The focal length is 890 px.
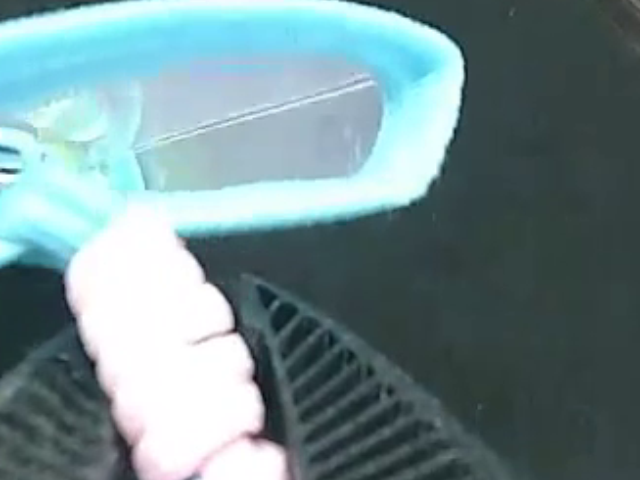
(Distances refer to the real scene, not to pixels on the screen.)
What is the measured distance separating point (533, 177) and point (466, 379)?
9.7cm

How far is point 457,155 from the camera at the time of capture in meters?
0.38

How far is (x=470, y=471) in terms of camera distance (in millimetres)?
92

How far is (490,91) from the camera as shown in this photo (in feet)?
1.30

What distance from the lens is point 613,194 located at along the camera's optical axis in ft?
1.32

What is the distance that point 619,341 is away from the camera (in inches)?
14.90

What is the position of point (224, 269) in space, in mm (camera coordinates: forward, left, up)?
(324, 35, -11)

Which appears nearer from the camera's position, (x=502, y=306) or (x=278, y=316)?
(x=278, y=316)

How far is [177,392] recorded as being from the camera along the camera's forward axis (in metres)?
0.10

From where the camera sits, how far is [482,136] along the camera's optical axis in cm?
38.8

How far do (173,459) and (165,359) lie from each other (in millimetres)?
12

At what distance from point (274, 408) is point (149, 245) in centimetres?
2.8

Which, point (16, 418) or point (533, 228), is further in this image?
point (533, 228)

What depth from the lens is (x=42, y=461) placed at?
92 millimetres

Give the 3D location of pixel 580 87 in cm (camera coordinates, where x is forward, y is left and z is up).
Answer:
(41.6, -12.1, 7.1)

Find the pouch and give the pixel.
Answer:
[247, 108]

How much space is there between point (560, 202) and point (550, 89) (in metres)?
0.06
